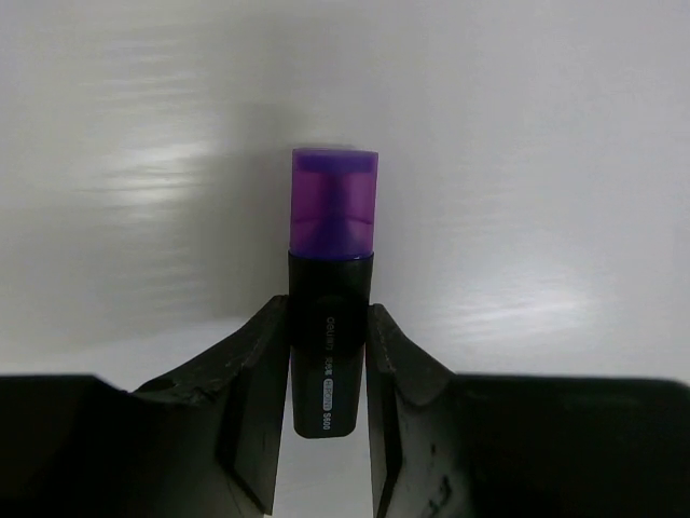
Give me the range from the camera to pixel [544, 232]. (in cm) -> 17.3 cm.
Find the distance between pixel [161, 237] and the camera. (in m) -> 0.143 m.
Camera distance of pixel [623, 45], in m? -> 0.157 m.
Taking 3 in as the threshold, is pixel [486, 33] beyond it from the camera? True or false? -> True.
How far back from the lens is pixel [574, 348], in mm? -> 194 mm.
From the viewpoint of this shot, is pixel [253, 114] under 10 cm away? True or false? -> False.
